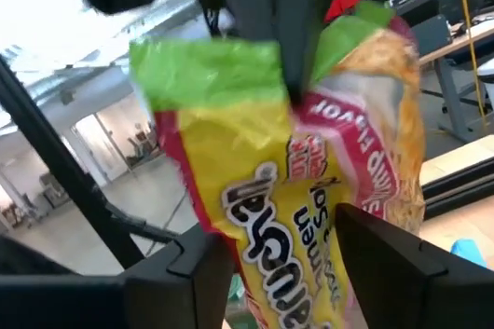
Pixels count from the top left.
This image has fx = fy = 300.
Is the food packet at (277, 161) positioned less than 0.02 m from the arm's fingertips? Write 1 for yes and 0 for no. 0
